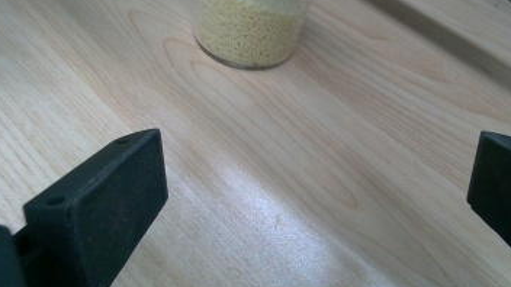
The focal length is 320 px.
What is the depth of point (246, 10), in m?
0.140
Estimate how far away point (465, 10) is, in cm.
29.5
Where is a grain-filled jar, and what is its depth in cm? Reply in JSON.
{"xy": [248, 18], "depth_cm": 14.2}
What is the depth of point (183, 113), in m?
0.137
